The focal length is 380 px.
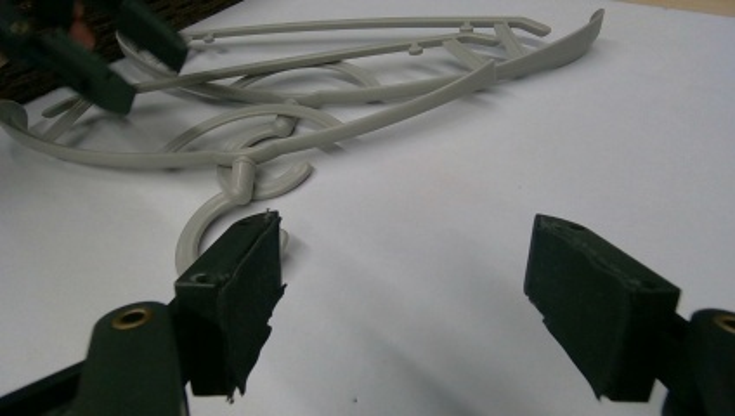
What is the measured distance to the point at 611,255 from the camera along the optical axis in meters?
0.075

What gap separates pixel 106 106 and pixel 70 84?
1.8 cm

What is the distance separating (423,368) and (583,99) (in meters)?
0.203

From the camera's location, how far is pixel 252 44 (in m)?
0.358

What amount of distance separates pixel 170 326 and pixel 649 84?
30.4 cm

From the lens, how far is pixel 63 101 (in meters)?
0.312

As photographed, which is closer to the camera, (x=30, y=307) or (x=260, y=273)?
(x=260, y=273)

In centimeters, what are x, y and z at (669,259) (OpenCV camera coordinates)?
(13.5, 2.3, 16.6)

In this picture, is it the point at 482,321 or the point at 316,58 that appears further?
the point at 316,58

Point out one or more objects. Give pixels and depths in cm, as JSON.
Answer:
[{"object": "hook", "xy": [196, 231], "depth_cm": 21.1}]

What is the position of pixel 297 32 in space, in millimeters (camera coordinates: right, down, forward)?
(-67, -170, 363)

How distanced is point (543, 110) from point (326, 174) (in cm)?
14.6

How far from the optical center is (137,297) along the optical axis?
18.9cm

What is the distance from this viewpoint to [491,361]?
14.8 cm

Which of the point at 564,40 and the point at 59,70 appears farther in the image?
the point at 564,40

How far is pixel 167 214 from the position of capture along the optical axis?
0.224 meters

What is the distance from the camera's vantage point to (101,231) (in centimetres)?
22.2

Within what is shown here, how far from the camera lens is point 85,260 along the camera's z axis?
0.209 metres
